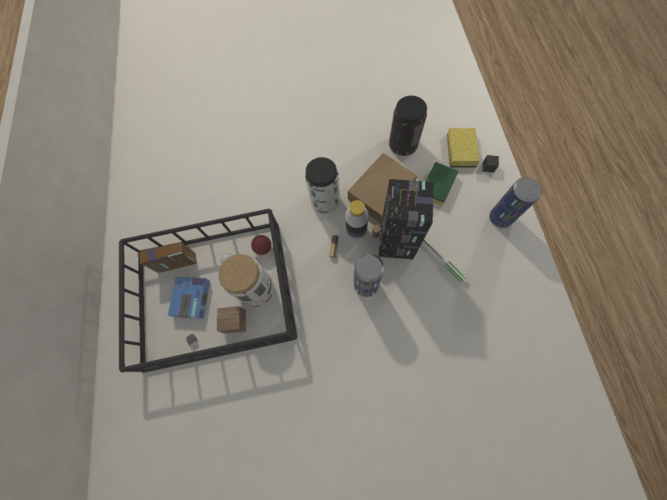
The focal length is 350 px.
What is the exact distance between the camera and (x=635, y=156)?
1.506 metres

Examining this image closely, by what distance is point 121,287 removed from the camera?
696 mm

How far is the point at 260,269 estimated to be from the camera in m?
0.660

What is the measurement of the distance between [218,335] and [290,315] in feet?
0.516

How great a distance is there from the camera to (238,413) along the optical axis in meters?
0.684

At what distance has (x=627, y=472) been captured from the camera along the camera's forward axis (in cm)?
62.1

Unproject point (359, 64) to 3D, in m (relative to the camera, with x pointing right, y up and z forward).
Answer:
(0.071, 0.504, 0.962)

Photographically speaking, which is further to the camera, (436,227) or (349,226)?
(436,227)

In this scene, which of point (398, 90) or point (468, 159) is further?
point (398, 90)

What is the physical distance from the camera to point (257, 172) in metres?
0.863

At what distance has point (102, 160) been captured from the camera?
2.843 ft

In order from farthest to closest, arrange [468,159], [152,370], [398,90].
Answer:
[398,90] → [468,159] → [152,370]

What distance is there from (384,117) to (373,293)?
0.459 metres

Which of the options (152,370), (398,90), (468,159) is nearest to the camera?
(152,370)

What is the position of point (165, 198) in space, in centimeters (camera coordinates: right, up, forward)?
(-40.4, 12.3, 85.1)

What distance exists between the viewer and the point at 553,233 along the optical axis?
1.408m

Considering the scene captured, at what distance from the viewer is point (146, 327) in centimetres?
74.9

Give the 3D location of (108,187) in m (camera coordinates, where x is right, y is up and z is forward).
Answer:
(-0.552, 0.155, 0.870)

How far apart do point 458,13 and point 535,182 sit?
1.617 metres

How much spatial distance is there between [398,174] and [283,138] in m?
0.308

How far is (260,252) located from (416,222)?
1.135ft

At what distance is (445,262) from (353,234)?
205mm
